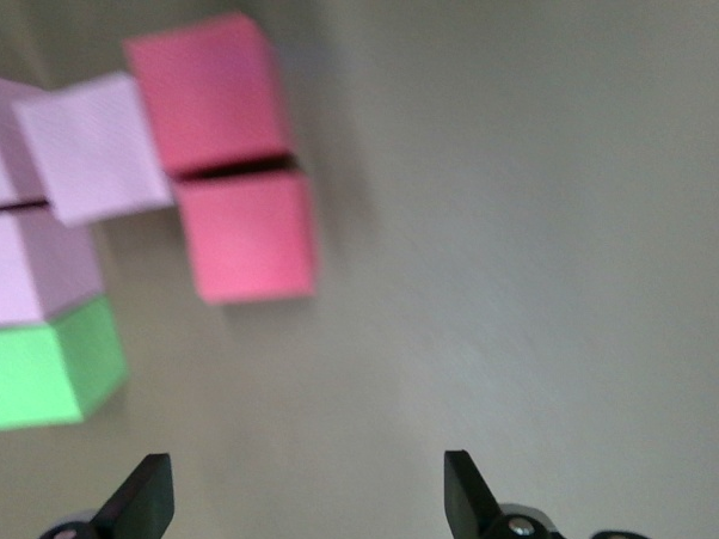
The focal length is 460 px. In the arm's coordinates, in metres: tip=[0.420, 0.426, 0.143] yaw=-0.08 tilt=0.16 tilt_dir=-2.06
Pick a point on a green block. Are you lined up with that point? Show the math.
Green block: at (38, 375)
Spot straight below the gripper: (334, 321)
Error right in the picture ≈ -0.171 m
Error up in the picture ≈ -0.017 m
Picture right, in the arm's axes = (cos(yaw), sin(yaw)) = (cos(-0.08), sin(-0.08)) = (0.997, -0.080)
Picture up, in the arm's axes = (-sin(yaw), cos(yaw)) = (0.080, 0.997)
Move = error right × picture right + error up × picture up = -0.171 × (0.997, -0.080) + (-0.017) × (0.080, 0.997) = (-0.172, -0.003) m
Target = tip + move = (0.420, 0.426) + (-0.172, -0.003) = (0.248, 0.423) m
Distance to move = √((-0.172)² + (-0.003)²) = 0.172 m
Lined up (within 0.02 m)? 0.172 ≥ 0.02, so no
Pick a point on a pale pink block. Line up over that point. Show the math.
Pale pink block: at (88, 132)
Spot straight below the gripper: (334, 321)
Error right in the picture ≈ -0.112 m
Error up in the picture ≈ 0.117 m
Picture right, in the arm's axes = (cos(yaw), sin(yaw)) = (cos(-0.08), sin(-0.08)) = (0.997, -0.080)
Picture up, in the arm's axes = (-sin(yaw), cos(yaw)) = (0.080, 0.997)
Move = error right × picture right + error up × picture up = -0.112 × (0.997, -0.080) + 0.117 × (0.080, 0.997) = (-0.102, 0.126) m
Target = tip + move = (0.420, 0.426) + (-0.102, 0.126) = (0.318, 0.552) m
Distance to move = √((-0.102)² + 0.126²) = 0.162 m
Already lined up (within 0.02 m)? 0.162 ≥ 0.02, so no
